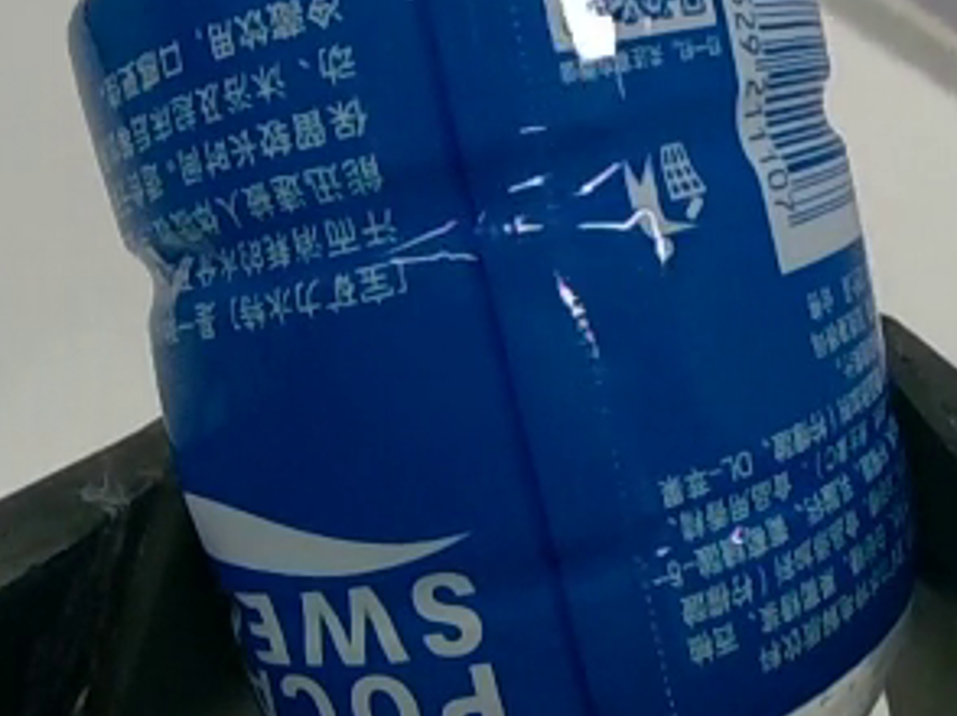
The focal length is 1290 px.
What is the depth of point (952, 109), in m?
0.609
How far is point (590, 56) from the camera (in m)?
0.091
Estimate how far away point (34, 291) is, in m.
0.449
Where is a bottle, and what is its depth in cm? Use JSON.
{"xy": [454, 50], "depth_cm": 8.8}
